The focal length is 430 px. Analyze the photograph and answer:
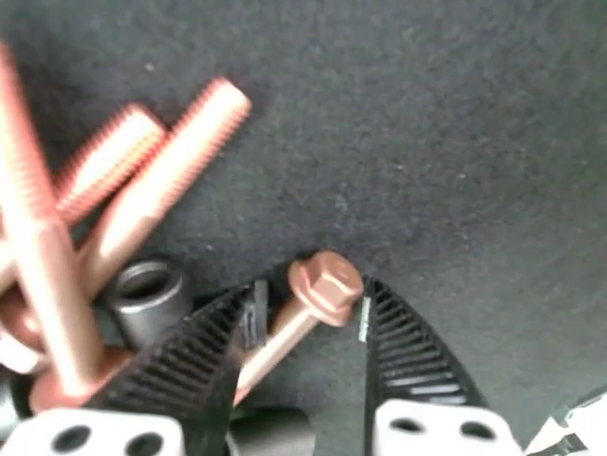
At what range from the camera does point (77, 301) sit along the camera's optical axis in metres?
0.101

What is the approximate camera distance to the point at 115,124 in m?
0.095

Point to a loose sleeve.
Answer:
(145,295)

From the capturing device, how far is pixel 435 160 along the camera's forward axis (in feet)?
0.390

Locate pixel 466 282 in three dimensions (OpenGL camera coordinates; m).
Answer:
(0.059, -0.021, -0.148)

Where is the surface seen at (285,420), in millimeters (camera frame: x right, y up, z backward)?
(-3, -72, -158)

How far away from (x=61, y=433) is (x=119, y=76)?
69 mm

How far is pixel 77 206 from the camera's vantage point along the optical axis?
0.329 feet

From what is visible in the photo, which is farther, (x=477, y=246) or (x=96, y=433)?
(x=477, y=246)

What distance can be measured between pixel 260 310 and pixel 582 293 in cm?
12.6

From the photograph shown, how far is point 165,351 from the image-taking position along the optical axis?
0.094m

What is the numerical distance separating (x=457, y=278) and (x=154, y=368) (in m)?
0.103

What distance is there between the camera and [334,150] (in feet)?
0.367

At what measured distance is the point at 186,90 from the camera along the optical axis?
0.318 feet

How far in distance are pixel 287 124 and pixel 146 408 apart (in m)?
0.069

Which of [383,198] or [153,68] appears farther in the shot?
[383,198]

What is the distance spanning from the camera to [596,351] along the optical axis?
0.189m
